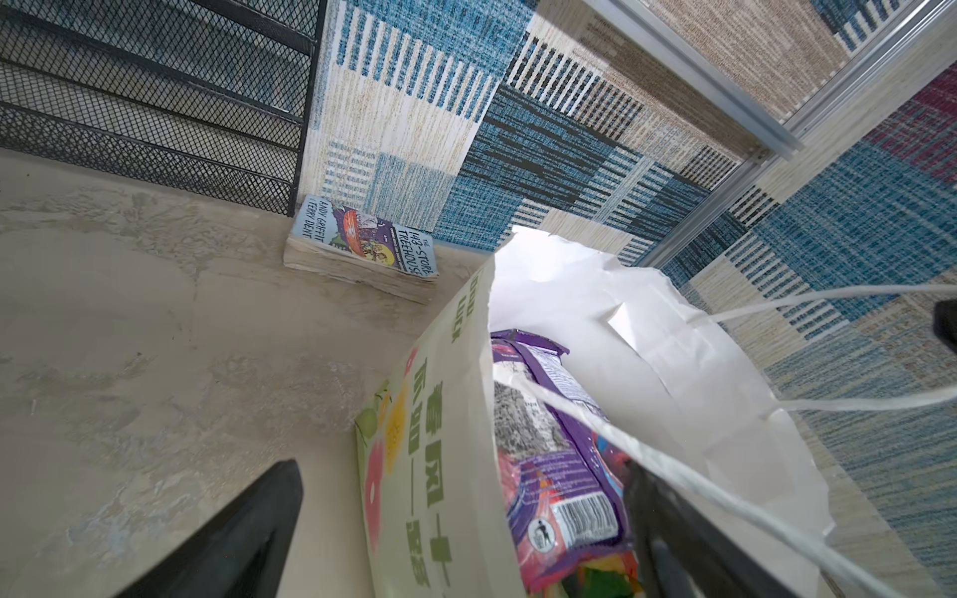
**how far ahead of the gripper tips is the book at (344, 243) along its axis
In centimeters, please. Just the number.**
36.6

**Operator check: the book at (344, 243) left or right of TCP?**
left

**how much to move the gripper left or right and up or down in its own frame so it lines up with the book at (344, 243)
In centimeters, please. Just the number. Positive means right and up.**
-14.8, -6.1

